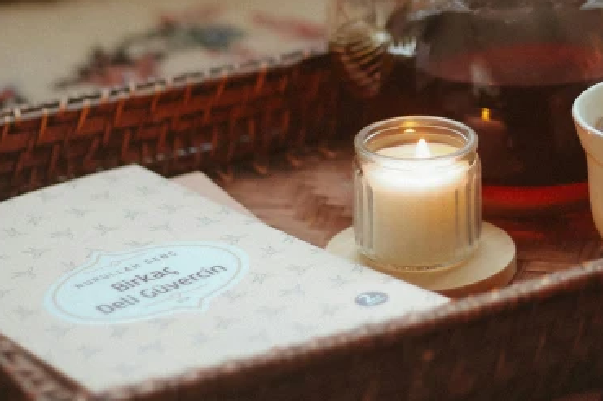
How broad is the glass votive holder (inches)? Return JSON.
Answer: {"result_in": 2.1}
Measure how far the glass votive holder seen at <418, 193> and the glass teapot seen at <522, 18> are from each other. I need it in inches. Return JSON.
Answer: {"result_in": 4.2}
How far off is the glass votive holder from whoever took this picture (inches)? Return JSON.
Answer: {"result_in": 35.5}
